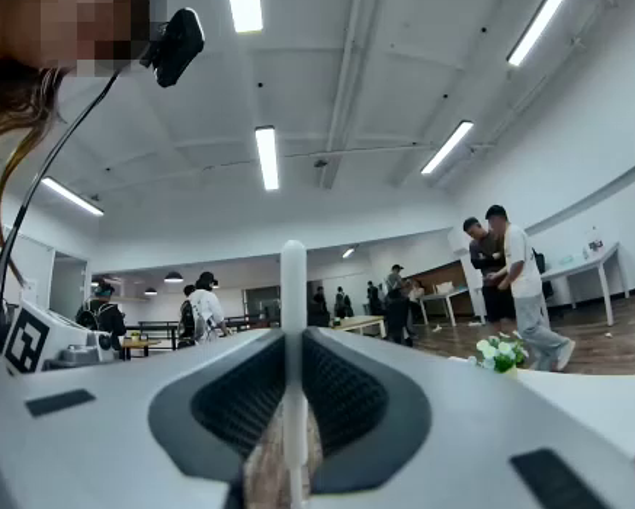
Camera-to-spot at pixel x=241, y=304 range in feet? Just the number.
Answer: 18.1
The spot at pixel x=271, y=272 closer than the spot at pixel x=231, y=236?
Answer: no
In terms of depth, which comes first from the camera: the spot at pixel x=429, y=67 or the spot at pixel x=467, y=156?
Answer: spot at pixel x=429, y=67
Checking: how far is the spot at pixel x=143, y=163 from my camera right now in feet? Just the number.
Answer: 9.7
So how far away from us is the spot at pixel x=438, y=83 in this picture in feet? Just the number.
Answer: 7.8
